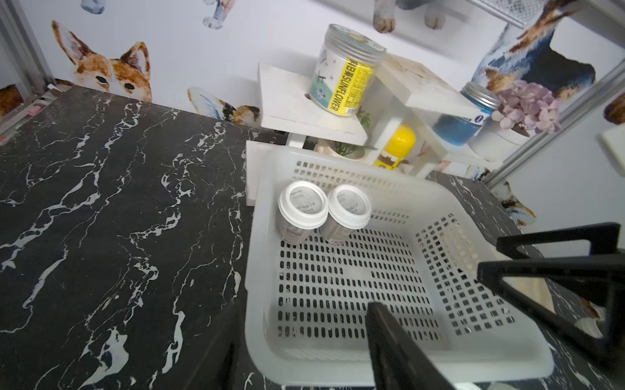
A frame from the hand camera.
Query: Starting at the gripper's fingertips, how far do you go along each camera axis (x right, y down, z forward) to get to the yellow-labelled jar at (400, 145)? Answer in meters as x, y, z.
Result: (0.186, -0.133, 0.333)
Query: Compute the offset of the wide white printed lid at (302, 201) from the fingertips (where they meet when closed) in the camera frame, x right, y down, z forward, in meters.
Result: (-0.004, -0.036, 0.213)
